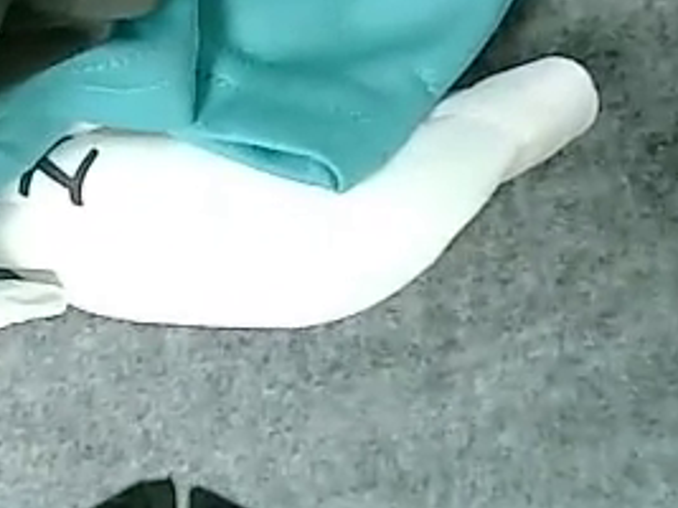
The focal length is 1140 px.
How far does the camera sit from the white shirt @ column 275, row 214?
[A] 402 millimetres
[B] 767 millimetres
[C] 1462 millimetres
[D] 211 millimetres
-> [D]
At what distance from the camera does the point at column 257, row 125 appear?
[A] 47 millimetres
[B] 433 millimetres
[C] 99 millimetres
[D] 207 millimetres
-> [D]
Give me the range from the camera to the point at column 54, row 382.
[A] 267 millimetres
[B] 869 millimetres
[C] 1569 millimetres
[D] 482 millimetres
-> [A]
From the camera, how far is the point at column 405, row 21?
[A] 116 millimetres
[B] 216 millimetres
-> [B]
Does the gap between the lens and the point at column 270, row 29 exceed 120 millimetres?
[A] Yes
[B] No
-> [A]
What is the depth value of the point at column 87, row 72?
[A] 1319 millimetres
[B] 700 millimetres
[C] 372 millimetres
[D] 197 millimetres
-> [D]
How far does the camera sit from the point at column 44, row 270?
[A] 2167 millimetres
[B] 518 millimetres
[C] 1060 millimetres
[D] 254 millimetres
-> [D]
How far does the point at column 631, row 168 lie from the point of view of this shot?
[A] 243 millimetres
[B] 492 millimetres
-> [A]
